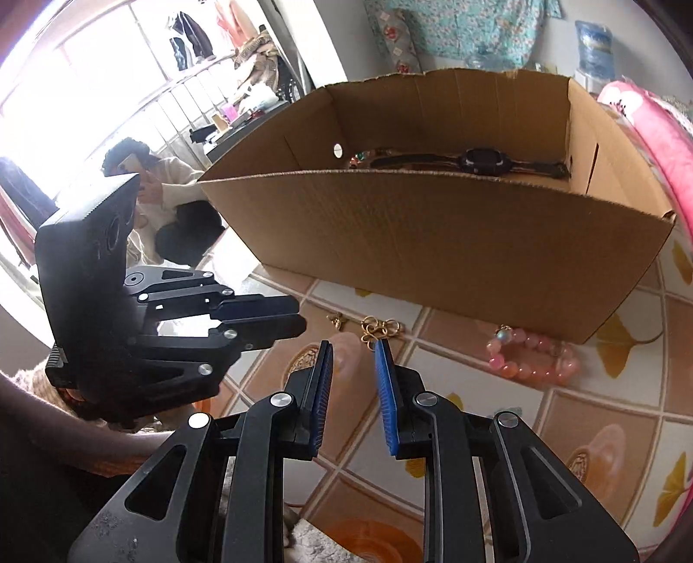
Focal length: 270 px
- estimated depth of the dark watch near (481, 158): 23.1 cm.
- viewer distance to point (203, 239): 99.3 cm.
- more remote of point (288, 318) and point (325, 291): Point (325, 291).
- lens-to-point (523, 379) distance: 12.6 cm.
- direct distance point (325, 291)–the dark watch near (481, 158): 20.7 cm.
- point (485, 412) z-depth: 12.5 cm.
